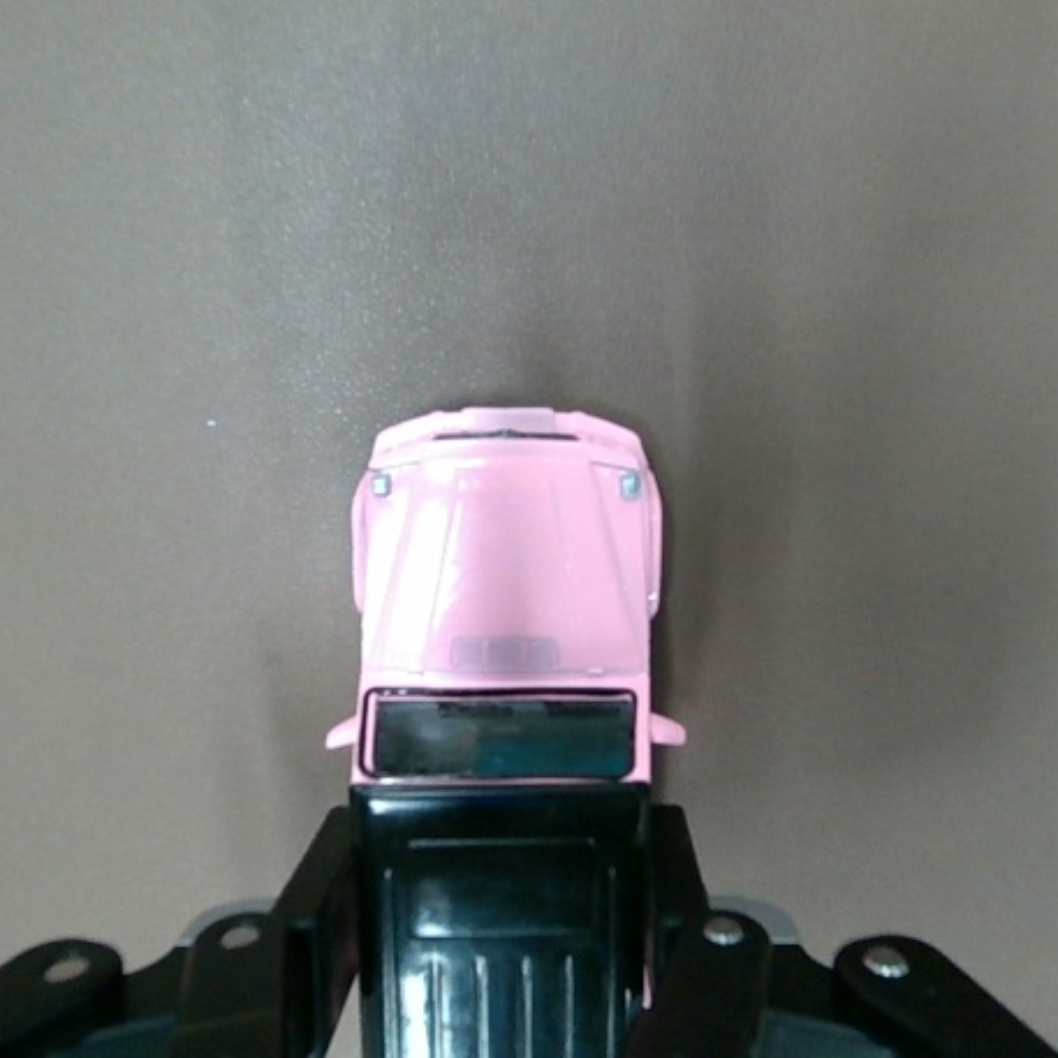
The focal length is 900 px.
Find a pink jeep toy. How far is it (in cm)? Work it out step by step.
Location: (503, 524)
Endpoints: (505, 408), (505, 781)
Size in pixels = 781 − 408 = 373 px
Physical size ≈ 5.9 cm
Depth = focal length × physical size / size in pixels = 900 × 5.9 / 373 = 14.2 cm
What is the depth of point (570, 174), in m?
0.158
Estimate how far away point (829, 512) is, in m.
0.168
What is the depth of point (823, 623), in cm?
17.1
